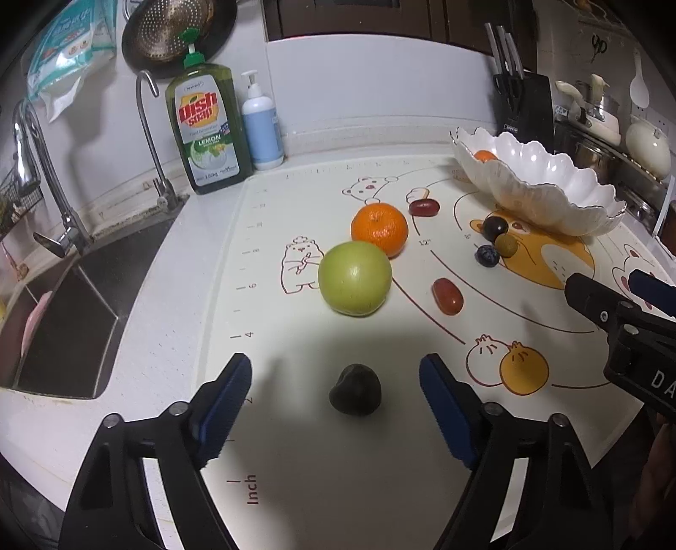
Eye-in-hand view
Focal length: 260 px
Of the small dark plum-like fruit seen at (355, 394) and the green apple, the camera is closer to the small dark plum-like fruit.
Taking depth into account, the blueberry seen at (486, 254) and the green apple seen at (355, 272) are 13 cm apart.
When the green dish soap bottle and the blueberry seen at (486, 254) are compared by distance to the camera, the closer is the blueberry.
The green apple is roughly 5 cm across.
